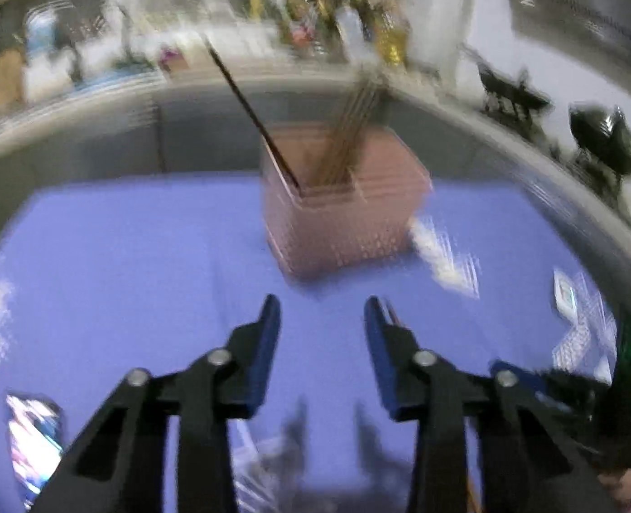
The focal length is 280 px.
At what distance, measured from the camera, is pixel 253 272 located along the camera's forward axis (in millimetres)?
287

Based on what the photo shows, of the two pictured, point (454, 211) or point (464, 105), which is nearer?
point (454, 211)

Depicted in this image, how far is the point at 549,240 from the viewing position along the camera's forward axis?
17.39 inches

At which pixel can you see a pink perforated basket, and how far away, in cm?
(344, 221), 25.4 cm

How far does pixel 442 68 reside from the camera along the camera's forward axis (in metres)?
0.997

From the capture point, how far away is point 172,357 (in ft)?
0.681

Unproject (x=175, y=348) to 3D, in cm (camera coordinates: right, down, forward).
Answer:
(-12.2, 8.2, 21.4)

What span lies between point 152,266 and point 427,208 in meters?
0.409

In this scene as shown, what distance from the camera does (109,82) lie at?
50.0cm

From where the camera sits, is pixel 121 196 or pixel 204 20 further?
pixel 204 20

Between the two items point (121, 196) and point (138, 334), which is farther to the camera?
point (121, 196)

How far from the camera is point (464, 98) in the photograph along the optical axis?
2.619 ft

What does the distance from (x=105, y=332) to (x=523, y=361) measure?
1.486 feet

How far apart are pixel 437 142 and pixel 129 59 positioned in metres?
1.092

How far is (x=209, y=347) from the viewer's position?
222 millimetres

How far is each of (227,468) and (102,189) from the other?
468 millimetres

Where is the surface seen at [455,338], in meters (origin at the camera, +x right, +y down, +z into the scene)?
(0.149, 0.090, 0.266)

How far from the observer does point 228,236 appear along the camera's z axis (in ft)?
1.036

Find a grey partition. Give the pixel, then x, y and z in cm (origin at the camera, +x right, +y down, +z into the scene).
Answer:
(90,144), at (-54.5, -25.8, 46.9)

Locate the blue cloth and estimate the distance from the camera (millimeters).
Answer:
(136, 271), 258 millimeters
